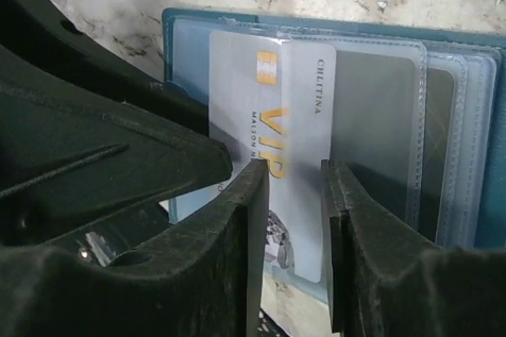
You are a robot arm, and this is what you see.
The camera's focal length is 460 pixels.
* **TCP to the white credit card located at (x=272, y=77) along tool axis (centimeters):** 3
